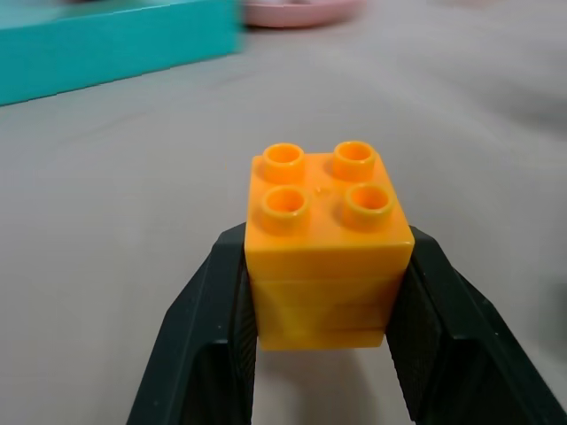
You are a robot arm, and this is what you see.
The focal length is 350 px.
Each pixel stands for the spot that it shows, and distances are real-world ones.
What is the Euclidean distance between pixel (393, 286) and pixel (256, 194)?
I'd say 1.4 in.
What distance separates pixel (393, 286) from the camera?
It's 2.9 in away.
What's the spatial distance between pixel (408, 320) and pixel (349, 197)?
They're about 1.1 in apart.
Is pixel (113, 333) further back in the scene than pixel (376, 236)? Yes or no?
yes
